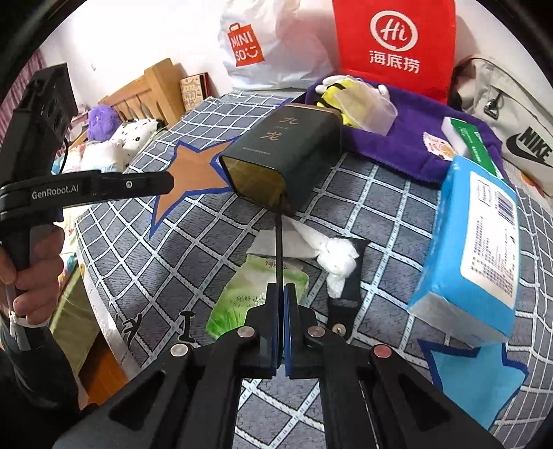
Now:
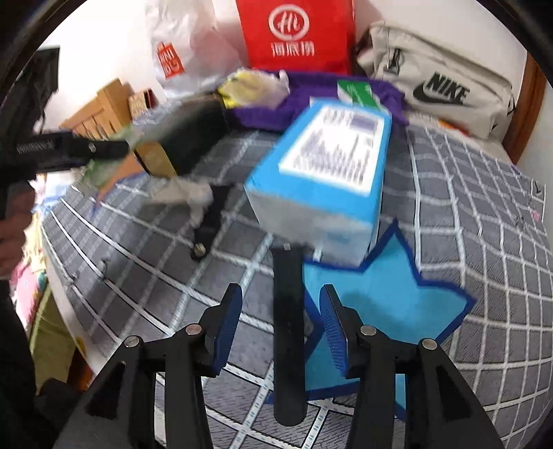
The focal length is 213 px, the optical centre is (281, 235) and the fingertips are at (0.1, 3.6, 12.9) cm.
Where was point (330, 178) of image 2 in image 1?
[497, 290]
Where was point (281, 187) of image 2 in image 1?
[465, 301]
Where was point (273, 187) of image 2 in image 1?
[457, 295]
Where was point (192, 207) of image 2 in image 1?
[327, 272]
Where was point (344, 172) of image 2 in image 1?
[503, 282]
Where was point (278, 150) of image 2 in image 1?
[451, 244]
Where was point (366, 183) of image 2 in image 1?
[513, 293]
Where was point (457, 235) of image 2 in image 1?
[533, 319]
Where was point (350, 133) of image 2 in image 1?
[500, 224]
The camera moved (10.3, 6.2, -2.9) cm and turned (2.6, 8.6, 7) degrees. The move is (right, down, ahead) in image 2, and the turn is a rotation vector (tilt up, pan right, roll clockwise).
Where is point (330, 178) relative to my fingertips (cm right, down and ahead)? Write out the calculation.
Match in image 1: (497, 290)
Lens distortion: too large to triangulate
Depth by eye ≈ 13.2 cm
Right of the camera ≈ 3.2 cm
Down from the camera ≈ -3.7 cm
From the fingertips = (right, down, depth) - fingertips = (3.2, -3.7, 13.2) - (0.1, 3.6, 12.9) = (3.1, -7.3, 0.3) cm
Between the fingers? no
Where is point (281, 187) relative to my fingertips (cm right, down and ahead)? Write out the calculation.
Match in image 1: (465, 301)
Lens distortion: too large to triangulate
Depth by eye ≈ 13.4 cm
Right of the camera = (x - centre x) · depth / focal length = (281 - 281) · 13.4 / 213 = 0.0 cm
Down from the camera = (y - centre y) · depth / focal length = (187 - 235) · 13.4 / 213 = -3.0 cm
From the fingertips = (right, down, depth) - fingertips = (0.0, -3.0, 13.4) - (0.1, 3.6, 12.9) = (-0.1, -6.6, 0.5) cm
Between the fingers? no
